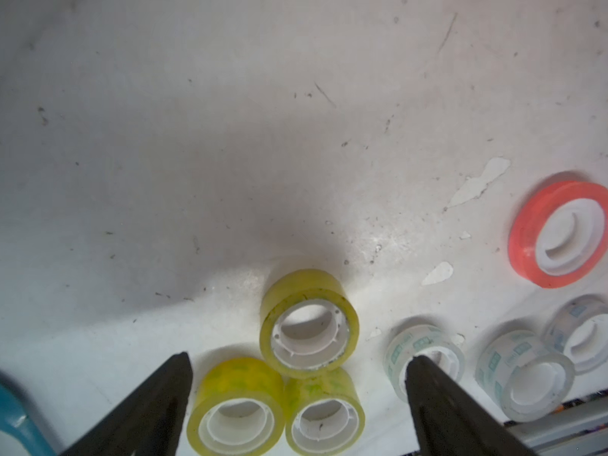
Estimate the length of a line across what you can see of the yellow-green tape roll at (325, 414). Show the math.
True size ≈ 3.9 cm
Opposite edges: (286, 422), (360, 406)
Size in the image = sqrt((360 - 286)^2 + (422 - 406)^2) = 76 px
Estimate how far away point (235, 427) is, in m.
0.134
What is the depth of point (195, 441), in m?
0.123
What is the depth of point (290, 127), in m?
0.106
